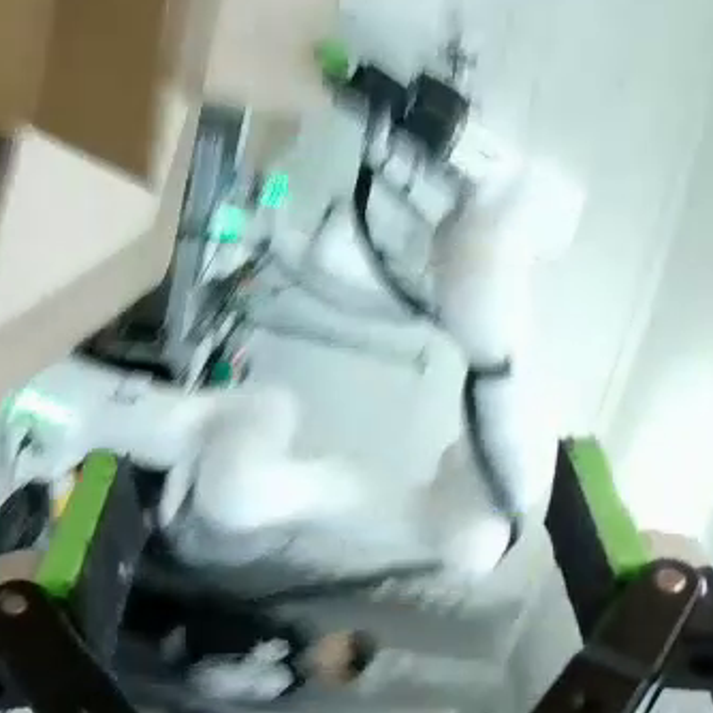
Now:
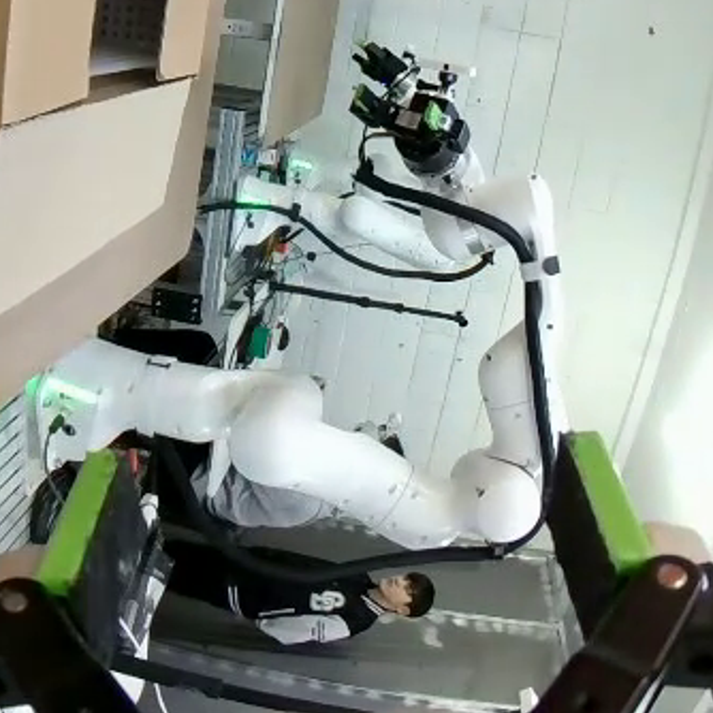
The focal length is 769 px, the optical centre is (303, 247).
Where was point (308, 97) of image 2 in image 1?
[283, 130]
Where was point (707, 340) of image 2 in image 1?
[665, 392]
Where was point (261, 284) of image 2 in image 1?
[225, 318]
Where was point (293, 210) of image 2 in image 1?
[262, 243]
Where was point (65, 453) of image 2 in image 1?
[32, 470]
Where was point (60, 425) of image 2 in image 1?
[29, 443]
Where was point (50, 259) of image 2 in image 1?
[52, 268]
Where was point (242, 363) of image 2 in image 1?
[204, 394]
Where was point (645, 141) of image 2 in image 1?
[611, 194]
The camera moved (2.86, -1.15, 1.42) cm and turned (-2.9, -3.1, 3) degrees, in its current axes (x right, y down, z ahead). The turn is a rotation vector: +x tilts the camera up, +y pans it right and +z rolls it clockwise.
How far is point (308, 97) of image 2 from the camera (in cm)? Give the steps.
In image 1: (283, 130)
Lens distortion: small
With the camera's turn undone = (283, 130) rotated by (2.9, 3.1, -3) degrees = (317, 90)
Disparity in x = 317 - 308 = 9 px, too small to triangulate
Estimated depth ≈ 255.6 cm
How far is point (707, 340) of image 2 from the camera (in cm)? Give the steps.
In image 1: (665, 392)
Lens distortion: too large to triangulate
Estimated depth ≈ 299.7 cm
